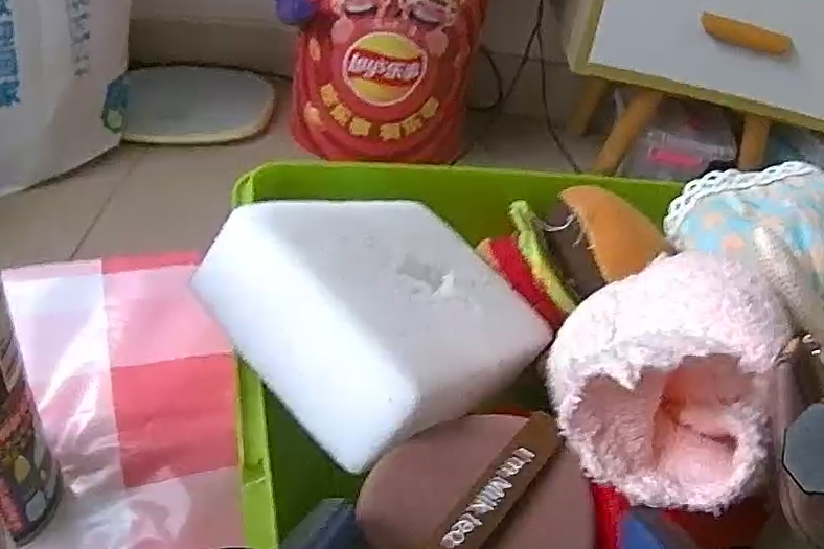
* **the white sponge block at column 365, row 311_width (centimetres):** 7
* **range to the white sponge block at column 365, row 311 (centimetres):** 18
